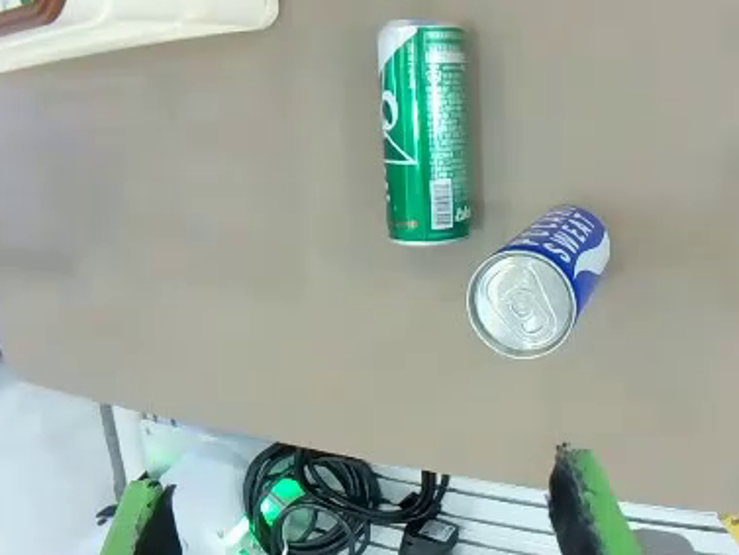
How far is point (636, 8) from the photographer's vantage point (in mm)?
378

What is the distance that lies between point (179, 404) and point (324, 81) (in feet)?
0.89

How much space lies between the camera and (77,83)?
502 millimetres

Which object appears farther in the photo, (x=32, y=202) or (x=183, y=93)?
(x=32, y=202)

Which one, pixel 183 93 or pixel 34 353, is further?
pixel 34 353

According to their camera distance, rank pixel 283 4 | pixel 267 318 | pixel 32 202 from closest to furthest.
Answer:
1. pixel 283 4
2. pixel 267 318
3. pixel 32 202

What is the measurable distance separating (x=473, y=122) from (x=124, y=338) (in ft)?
1.04

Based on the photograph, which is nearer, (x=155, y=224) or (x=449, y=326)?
(x=449, y=326)

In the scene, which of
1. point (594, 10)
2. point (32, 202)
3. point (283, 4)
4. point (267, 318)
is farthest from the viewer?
point (32, 202)

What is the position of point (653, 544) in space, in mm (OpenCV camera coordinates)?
(49, 46, 108)

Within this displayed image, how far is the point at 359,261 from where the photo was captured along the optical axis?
46.1 cm

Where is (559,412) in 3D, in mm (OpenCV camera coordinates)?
(124, 88, 440)

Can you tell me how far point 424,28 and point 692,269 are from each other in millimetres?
215

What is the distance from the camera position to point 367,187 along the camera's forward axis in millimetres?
450

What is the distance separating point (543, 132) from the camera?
1.344ft

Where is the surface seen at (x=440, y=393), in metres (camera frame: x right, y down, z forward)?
(0.047, 0.077, 0.462)

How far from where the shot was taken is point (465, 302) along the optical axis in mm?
445

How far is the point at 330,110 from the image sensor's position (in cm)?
44.7

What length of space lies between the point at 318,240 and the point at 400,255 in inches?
2.26

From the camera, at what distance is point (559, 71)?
400 mm

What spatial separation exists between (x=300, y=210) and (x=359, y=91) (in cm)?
8.9

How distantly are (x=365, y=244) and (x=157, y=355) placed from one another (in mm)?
194

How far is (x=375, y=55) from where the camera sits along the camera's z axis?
1.415 feet
